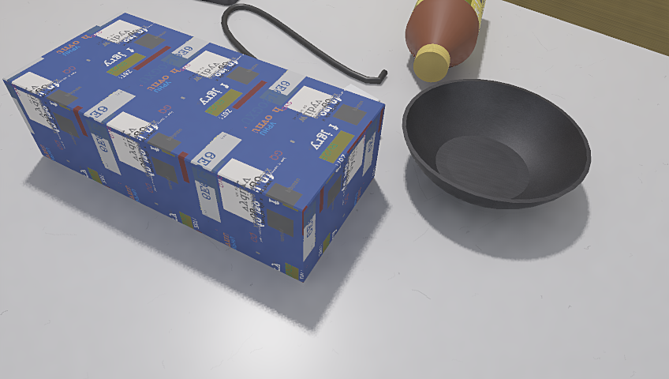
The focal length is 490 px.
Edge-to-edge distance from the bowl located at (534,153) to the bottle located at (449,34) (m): 0.02
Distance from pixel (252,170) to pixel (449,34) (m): 0.25
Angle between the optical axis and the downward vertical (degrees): 43
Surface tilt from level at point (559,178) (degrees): 51
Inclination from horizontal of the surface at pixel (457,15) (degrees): 36
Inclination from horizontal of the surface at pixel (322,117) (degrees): 0
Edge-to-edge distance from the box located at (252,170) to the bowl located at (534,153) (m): 0.02
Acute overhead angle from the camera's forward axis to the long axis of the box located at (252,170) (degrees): 65
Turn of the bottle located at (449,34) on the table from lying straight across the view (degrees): 73
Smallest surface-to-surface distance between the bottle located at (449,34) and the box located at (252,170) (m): 0.11
